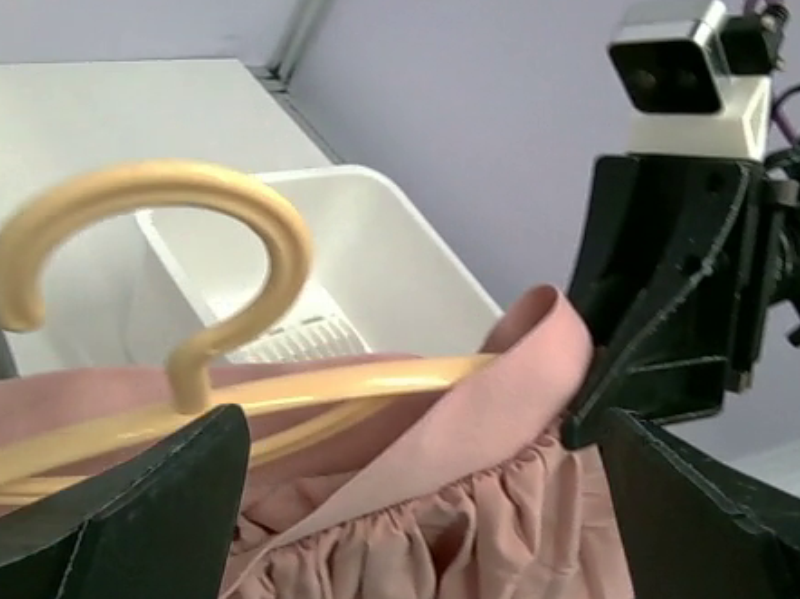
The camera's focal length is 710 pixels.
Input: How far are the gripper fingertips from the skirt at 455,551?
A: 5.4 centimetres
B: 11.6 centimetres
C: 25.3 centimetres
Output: B
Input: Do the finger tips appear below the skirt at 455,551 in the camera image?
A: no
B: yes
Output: A
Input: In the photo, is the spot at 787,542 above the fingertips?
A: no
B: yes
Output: A
